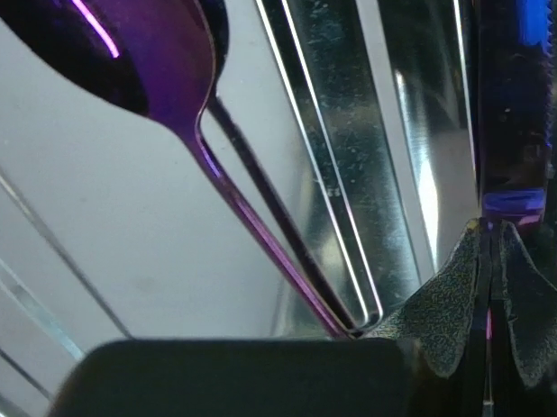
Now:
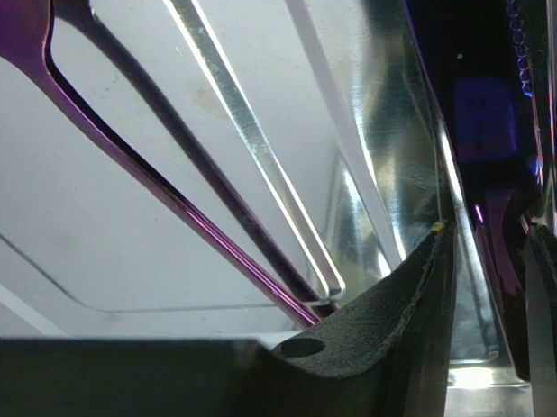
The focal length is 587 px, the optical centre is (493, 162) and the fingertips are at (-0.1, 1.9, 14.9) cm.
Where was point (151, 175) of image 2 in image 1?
[248, 214]
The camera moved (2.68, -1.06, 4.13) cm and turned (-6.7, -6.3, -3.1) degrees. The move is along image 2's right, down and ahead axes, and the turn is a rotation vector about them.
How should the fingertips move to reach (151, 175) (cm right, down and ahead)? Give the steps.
In image 1: (248, 214)
Lens distortion: small
Corrected for the turn = (248, 214) rotated by (6.7, 6.3, 3.1) degrees = (321, 133)
Shift in x = 321 - 151 = 170 px
Pixels from centre = 321 - 493 = -172 px
Depth = (focal length × move right - pixels from centre × move ahead) / shift = (587 × 2.68 - (-172) × 4.13) / 170 = (1573.16 - (-710.36)) / 170 = 2283.52 / 170 = 13.4 cm
Right of the camera = (x - centre x) × depth / focal length = (151 - 493) × 13.4 / 587 = -7.8 cm
Down from the camera = (y - centre y) × depth / focal length = (175 - 162) × 13.4 / 587 = 0.3 cm
From the fingertips = (right, down, depth) - fingertips = (-7.8, 0.3, 13.4) - (-0.1, 1.9, 14.9) = (-7.7, -1.6, -1.5) cm
Is that point where the fingertips would close? no
